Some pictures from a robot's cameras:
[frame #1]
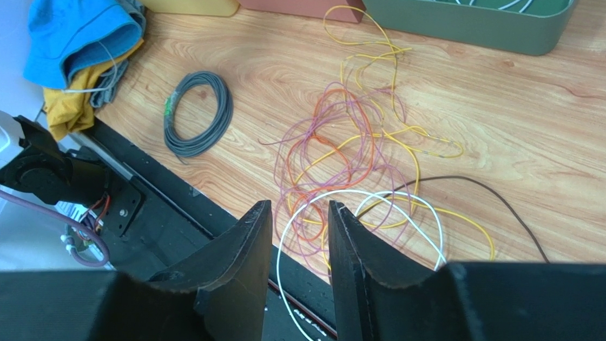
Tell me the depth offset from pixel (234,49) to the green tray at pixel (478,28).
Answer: Estimated -18.1 cm.
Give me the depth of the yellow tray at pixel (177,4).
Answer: Approximately 52.8 cm.
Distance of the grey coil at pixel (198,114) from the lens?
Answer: I'd say 48.7 cm.
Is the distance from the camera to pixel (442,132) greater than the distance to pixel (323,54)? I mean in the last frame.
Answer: nope
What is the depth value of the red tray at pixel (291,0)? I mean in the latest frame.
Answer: Maybe 41.4 cm.
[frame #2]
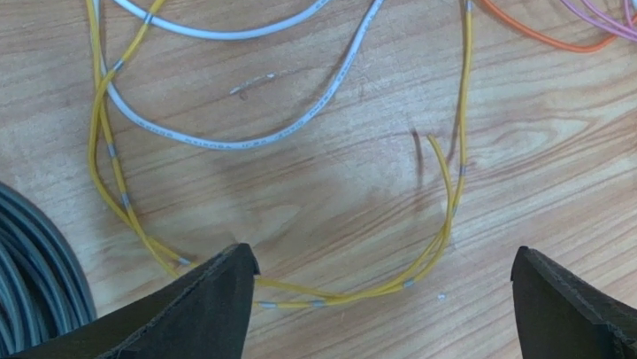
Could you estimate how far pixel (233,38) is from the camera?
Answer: About 15.3 cm from the camera.
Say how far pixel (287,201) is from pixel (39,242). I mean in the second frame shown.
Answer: My estimate is 6.2 cm.
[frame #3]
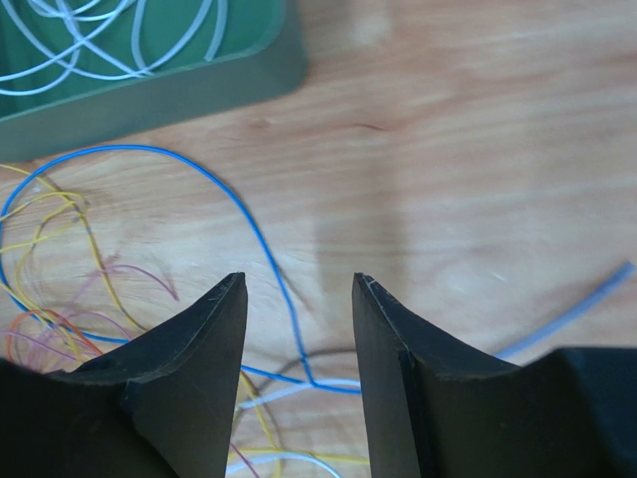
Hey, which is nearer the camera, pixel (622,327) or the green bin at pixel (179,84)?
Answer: The green bin at pixel (179,84) is the nearer one.
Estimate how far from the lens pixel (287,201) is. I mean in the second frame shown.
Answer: Estimated at 16.2 cm.
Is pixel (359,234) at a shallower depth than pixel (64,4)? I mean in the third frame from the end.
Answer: yep
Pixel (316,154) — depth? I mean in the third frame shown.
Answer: Approximately 20.3 cm.
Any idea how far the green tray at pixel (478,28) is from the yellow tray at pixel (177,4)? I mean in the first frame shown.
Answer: approx 43.2 cm
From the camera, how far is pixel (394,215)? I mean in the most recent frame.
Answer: About 19.8 cm.
